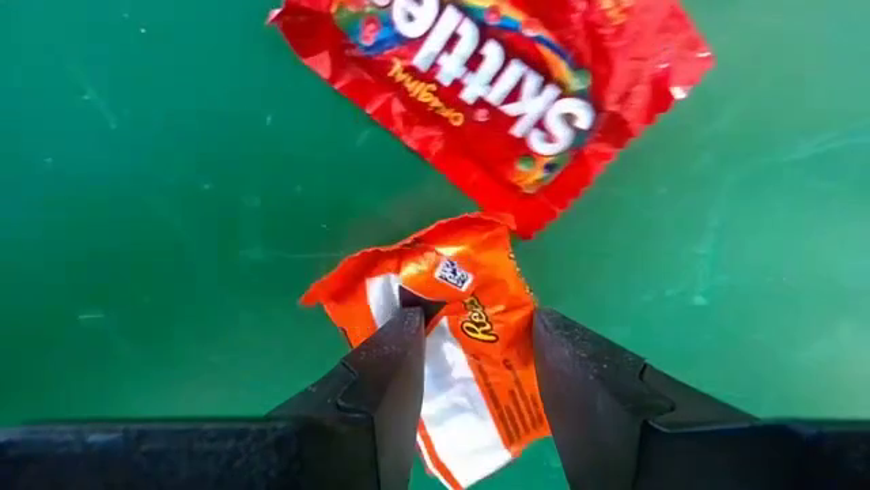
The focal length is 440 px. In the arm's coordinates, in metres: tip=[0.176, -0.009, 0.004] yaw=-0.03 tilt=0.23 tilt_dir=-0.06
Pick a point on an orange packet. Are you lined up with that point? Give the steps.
Orange packet: pixel (456, 320)
Where the gripper would land: (479, 326)
Gap right in the image ~ -0.007 m
Gap up in the image ~ 0.005 m
Image right, in the arm's axes = (cos(yaw), sin(yaw)) = (cos(-0.03), sin(-0.03)) = (1.000, -0.030)
Image up, in the arm's axes = (-sin(yaw), cos(yaw)) = (0.030, 1.000)
Move = gap right * image right + gap up * image up = -0.007 * (1.000, -0.030) + 0.005 * (0.030, 1.000) = (-0.007, 0.005) m
Target = tip + move = (0.176, -0.009) + (-0.007, 0.005) = (0.169, -0.004) m
Length of the move = sqrt((-0.007)**2 + 0.005**2) = 0.009 m
Lined up (within 0.02 m)? 0.009 < 0.02, so yes
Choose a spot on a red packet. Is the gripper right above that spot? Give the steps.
Red packet: pixel (491, 82)
Where the gripper would land: (479, 326)
Gap right in the image ~ 0.001 m
Gap up in the image ~ 0.057 m
Image right, in the arm's axes = (cos(yaw), sin(yaw)) = (cos(-0.03), sin(-0.03)) = (1.000, -0.030)
Image up, in the arm's axes = (-sin(yaw), cos(yaw)) = (0.030, 1.000)
Move = gap right * image right + gap up * image up = 0.001 * (1.000, -0.030) + 0.057 * (0.030, 1.000) = (0.003, 0.057) m
Target = tip + move = (0.176, -0.009) + (0.003, 0.057) = (0.179, 0.048) m
Length of the move = sqrt(0.003**2 + 0.057**2) = 0.057 m
Lined up (within 0.02 m)? 0.057 >= 0.02, so no
